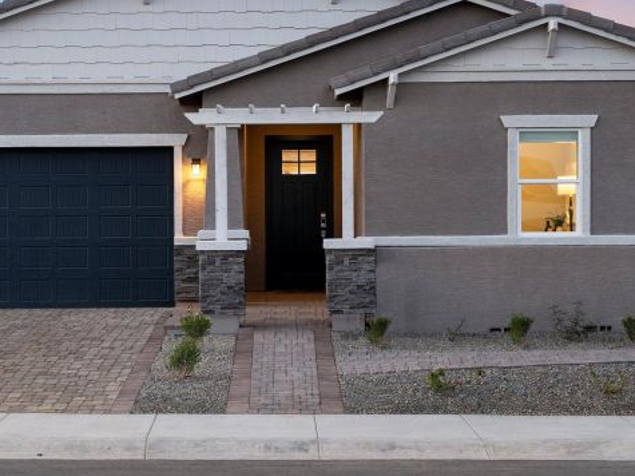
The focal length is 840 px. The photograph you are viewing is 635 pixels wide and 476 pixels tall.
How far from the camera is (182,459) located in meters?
7.37

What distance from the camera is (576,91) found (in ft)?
39.0

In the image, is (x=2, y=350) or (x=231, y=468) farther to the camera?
(x=2, y=350)

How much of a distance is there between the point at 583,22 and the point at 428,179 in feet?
9.88

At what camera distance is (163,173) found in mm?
13867

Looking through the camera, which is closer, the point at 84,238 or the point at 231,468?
the point at 231,468

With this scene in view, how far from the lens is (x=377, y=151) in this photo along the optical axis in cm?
1178

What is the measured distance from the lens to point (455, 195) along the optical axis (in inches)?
468

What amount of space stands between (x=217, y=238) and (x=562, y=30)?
5650 millimetres

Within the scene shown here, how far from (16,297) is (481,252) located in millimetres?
7537

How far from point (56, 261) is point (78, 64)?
329cm

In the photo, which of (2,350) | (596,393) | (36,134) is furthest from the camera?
(36,134)

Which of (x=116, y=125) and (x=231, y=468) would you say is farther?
(x=116, y=125)

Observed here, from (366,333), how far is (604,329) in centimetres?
335

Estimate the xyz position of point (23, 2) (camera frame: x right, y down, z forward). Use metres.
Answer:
(-4.84, -3.88, 13.40)

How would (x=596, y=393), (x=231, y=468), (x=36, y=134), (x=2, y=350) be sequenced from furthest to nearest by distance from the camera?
(x=36, y=134) → (x=2, y=350) → (x=596, y=393) → (x=231, y=468)

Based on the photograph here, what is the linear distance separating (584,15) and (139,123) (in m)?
7.06

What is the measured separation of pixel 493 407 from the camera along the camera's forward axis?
347 inches

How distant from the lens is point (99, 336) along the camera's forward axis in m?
11.8

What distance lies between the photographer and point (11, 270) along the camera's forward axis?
45.1 feet

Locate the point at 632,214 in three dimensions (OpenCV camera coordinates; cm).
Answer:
(440, -34, 1206)

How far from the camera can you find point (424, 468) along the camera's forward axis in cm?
717

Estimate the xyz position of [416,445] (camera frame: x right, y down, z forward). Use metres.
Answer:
(0.86, 1.82, 7.63)
